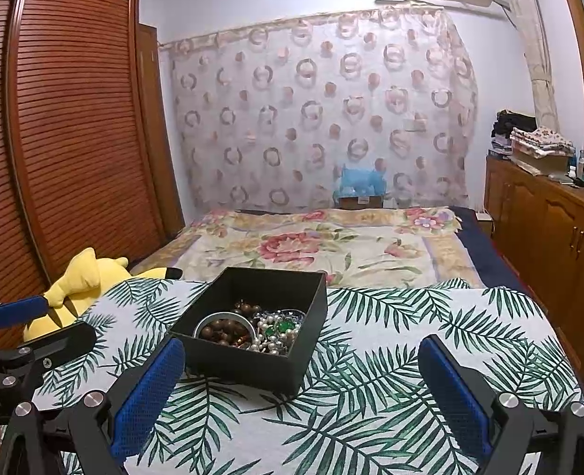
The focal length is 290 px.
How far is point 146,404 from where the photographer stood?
0.07 meters

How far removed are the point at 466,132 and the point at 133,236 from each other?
2.19 m

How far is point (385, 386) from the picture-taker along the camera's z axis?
0.752 ft

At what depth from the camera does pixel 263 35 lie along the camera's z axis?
177.3 centimetres

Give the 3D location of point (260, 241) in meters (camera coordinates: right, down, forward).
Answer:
(-0.143, 0.020, 1.316)

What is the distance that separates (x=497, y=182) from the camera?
5.318ft

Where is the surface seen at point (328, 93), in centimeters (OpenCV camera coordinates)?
(25.3, -103.5, 188.2)

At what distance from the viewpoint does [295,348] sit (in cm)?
22.5

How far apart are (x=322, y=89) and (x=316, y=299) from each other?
1960 millimetres

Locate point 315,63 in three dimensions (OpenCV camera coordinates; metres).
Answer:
(0.153, -1.250, 1.807)

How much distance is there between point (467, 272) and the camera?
85.8cm

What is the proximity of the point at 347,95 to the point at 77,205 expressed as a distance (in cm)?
178.3

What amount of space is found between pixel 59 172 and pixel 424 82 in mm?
2146

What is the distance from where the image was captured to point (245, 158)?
218.8 centimetres

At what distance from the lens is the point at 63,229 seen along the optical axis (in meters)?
0.81

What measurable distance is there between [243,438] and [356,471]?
0.10 meters

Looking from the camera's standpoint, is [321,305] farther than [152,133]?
No

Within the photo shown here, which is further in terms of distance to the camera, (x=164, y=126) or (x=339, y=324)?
(x=164, y=126)

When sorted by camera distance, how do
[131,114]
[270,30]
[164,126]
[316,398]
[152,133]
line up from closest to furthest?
[316,398], [131,114], [152,133], [270,30], [164,126]

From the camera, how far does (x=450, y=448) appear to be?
0.511 feet

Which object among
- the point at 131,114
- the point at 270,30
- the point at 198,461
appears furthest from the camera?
the point at 270,30

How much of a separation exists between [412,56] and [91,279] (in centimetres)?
218.3

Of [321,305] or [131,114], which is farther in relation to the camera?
[131,114]
